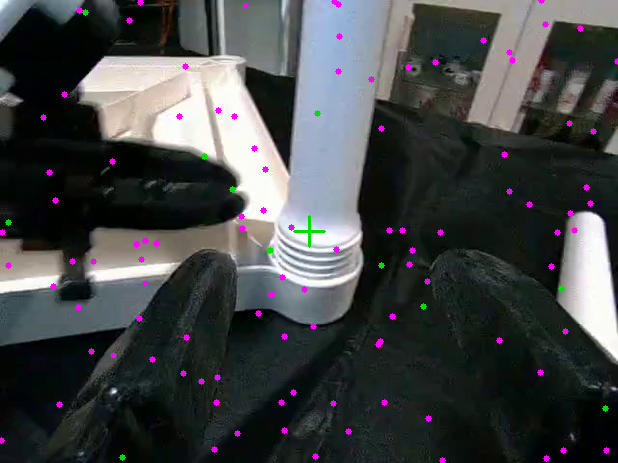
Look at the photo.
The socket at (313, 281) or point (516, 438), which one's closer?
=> point (516, 438)
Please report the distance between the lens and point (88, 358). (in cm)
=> 20.9cm
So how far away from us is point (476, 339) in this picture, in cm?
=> 8.2cm
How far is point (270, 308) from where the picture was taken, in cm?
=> 24.4cm
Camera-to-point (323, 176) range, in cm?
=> 19.6cm
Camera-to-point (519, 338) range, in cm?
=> 6.8cm
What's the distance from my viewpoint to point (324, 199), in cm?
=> 20.3cm
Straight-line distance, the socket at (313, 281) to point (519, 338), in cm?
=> 15.6cm
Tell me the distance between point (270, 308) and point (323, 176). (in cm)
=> 9.6cm
